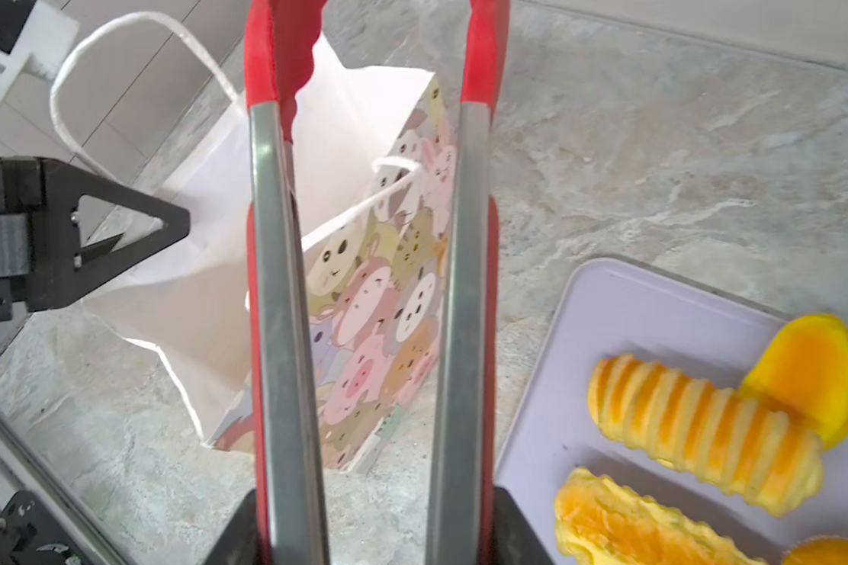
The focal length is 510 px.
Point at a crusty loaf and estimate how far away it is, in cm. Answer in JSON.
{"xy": [709, 431], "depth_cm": 35.2}
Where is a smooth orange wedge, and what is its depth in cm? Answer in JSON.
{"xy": [801, 381], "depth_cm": 36.9}
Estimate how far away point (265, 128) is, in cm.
10.0
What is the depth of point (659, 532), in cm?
35.3
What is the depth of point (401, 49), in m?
0.67
